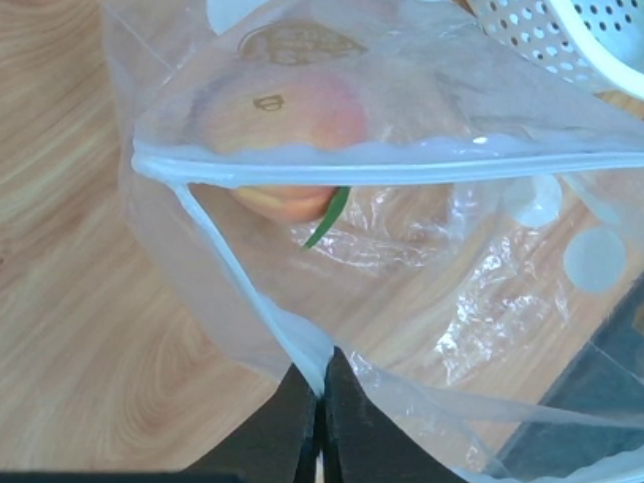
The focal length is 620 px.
- Work out whether the surface at column 318, row 418 or the single zip-top bag seen at column 473, row 320 is the more distant one.
- the single zip-top bag seen at column 473, row 320
- Give the depth of the surface at column 76, row 391 relative to the camera.
- ~0.293 m
- distance from camera to the surface at column 364, row 445?
- ~0.085 m
- If you stretched a string from the surface at column 94, row 463 straight to the single zip-top bag seen at column 473, row 320, how long would it be?
- ~0.219 m
- How far into the scene is the surface at column 79, row 241, counting from the camera?
- ~0.298 m
- Distance of the surface at column 109, row 219 from the lens?
- ~0.303 m
- Does the gap between the lens and the surface at column 586, row 289 exceed 0.2 m? Answer yes or no.
- yes
- Could you tell me how far apart the surface at column 76, row 391 and the surface at column 318, row 418 really are?
- ~0.228 m
